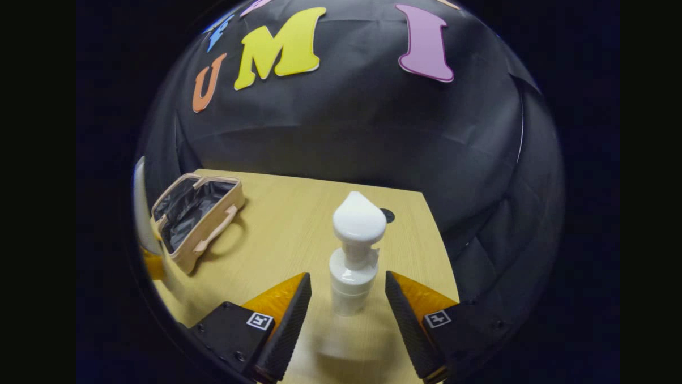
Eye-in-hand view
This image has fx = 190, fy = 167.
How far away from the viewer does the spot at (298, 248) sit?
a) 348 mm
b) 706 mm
a
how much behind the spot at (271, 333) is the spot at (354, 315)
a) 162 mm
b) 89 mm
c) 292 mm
a
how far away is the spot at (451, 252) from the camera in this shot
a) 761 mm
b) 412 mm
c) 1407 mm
a
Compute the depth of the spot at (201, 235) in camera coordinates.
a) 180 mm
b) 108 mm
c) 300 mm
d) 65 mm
c
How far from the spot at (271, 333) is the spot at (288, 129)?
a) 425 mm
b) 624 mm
b
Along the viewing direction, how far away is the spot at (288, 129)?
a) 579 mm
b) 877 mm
a
